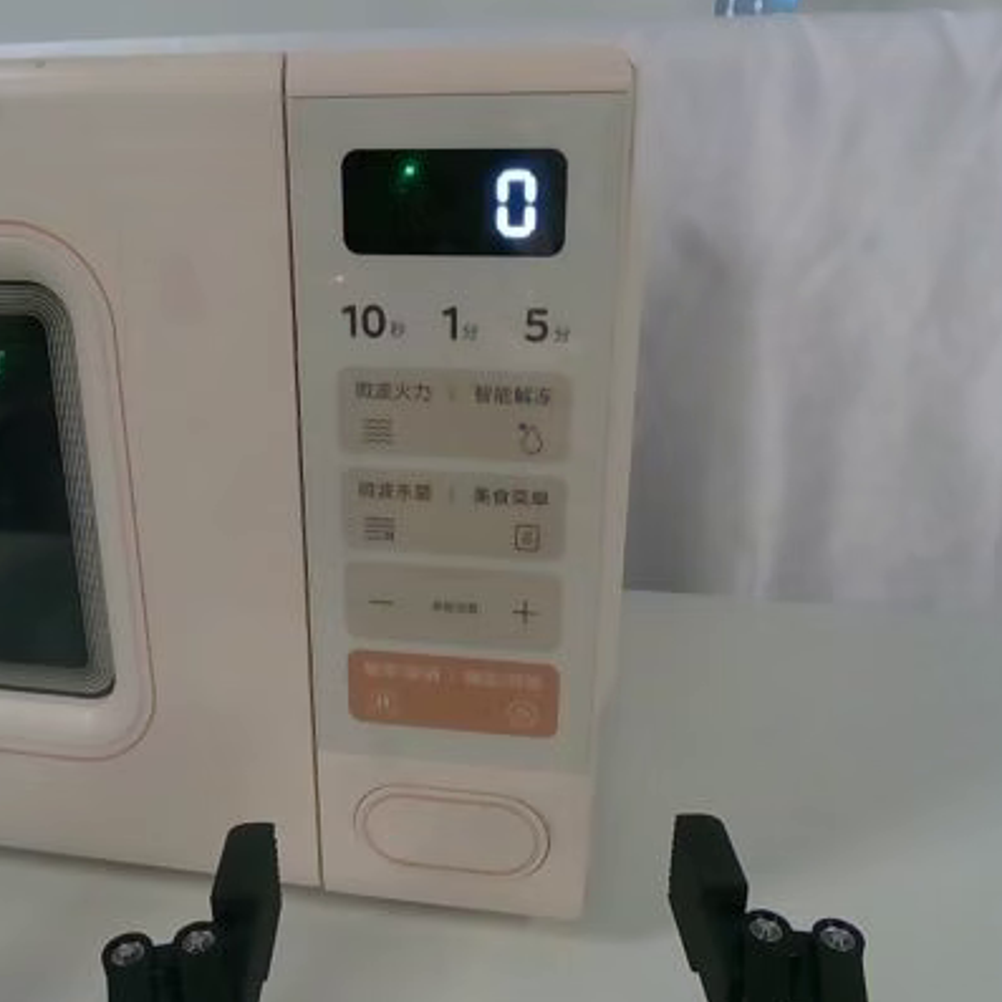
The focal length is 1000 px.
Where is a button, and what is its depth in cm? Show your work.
Pixel: (415, 826)
Opposite edges: (358, 820), (546, 841)
Apparent size = sqrt((546 - 358)^2 + (841 - 820)^2) = 189 px
True size ≈ 5.6 cm
Distance from the camera = focal length * true size / apparent size = 1000 * 5.6 / 189 = 29.6 cm
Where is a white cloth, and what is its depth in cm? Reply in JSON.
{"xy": [942, 235], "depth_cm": 54.4}
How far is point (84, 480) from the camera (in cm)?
27.7
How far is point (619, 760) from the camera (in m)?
0.40
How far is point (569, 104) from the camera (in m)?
0.22
